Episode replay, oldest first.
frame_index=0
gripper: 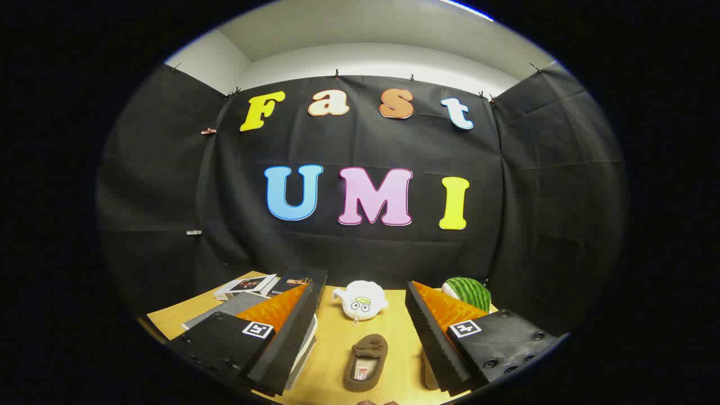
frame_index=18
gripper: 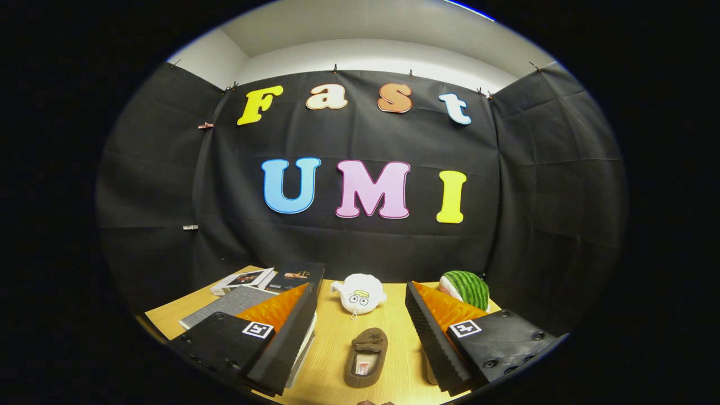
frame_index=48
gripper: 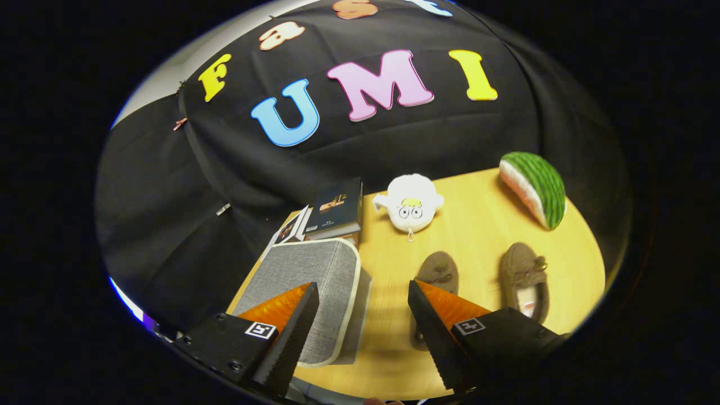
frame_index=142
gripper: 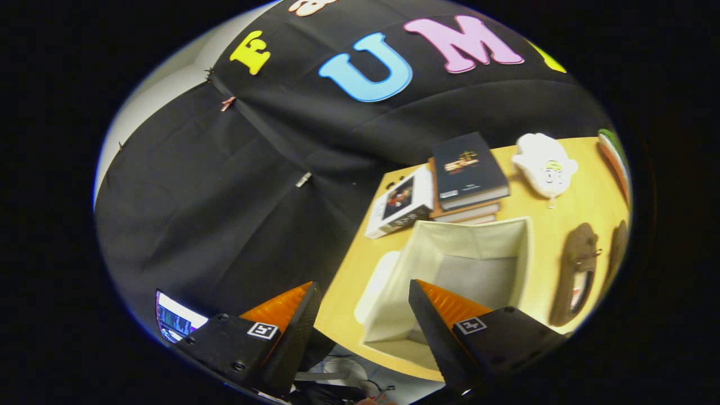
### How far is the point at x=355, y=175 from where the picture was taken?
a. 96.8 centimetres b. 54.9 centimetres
a.

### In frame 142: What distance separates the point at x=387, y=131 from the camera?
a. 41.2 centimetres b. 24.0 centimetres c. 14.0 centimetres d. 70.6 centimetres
d.

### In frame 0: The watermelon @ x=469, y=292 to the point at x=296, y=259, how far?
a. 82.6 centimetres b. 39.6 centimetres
a.

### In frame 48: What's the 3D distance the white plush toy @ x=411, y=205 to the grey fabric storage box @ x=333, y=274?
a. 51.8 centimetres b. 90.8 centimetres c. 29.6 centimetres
c.

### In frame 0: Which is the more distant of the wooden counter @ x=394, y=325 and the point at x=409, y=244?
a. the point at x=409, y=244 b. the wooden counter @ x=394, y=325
a.

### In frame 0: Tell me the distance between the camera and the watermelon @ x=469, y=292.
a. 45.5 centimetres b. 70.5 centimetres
a.

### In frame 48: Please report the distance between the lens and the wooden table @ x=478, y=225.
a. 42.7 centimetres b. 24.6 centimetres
a.

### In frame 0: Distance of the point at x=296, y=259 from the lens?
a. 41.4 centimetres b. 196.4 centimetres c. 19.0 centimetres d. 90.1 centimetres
d.

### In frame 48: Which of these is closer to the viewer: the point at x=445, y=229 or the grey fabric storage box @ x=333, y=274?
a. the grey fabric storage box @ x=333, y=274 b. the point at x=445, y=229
a.

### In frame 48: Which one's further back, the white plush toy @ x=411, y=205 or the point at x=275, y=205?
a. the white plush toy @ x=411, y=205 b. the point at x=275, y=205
b.

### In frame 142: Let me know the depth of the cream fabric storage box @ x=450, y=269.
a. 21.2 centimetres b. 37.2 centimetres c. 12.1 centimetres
b.

